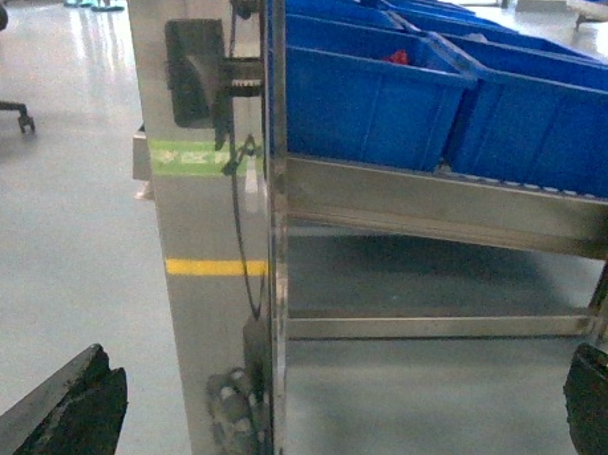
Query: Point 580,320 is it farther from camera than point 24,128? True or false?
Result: False.
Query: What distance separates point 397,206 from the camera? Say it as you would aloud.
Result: Eighty-six centimetres.
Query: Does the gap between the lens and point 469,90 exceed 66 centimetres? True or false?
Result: True.
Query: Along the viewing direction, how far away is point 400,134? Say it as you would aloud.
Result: Eighty-five centimetres.
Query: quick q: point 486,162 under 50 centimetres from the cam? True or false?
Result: False.
